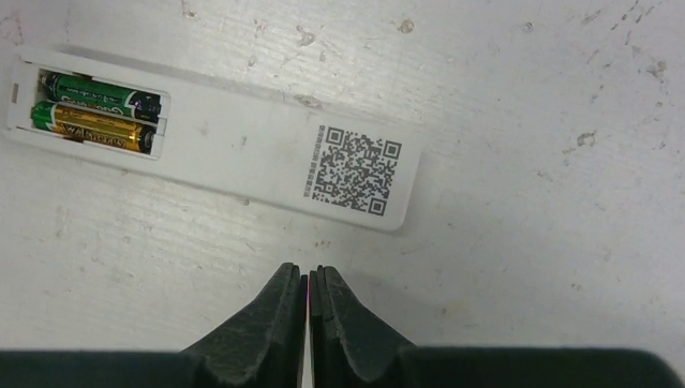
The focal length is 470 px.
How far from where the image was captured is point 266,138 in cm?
15.8

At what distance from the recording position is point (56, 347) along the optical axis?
19.0 centimetres

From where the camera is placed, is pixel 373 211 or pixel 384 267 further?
pixel 384 267

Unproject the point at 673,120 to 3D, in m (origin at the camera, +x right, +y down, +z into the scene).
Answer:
(0.119, -0.026, 0.175)

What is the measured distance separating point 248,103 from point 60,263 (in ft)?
0.356

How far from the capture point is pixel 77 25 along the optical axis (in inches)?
7.01

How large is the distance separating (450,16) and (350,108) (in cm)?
4.9

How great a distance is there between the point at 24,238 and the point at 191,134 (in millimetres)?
94

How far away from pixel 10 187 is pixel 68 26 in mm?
70

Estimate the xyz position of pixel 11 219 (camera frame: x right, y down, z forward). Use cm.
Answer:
(-13.9, 1.0, 18.6)

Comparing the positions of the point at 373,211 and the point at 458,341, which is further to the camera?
the point at 458,341

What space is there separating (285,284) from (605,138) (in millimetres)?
132

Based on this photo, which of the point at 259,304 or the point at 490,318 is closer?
the point at 259,304

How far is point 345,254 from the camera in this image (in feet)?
0.598

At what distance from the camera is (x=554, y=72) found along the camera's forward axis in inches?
6.87

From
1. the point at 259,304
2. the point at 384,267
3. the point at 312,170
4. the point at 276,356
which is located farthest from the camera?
the point at 384,267

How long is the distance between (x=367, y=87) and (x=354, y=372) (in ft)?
0.431

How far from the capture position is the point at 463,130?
0.177 metres

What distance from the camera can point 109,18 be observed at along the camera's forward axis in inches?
6.99

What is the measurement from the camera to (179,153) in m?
0.160

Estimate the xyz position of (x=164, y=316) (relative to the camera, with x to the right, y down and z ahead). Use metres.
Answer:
(-0.074, 0.051, 0.187)

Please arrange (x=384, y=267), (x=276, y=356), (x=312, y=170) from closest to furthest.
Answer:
(x=276, y=356) → (x=312, y=170) → (x=384, y=267)

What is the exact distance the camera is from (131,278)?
186mm
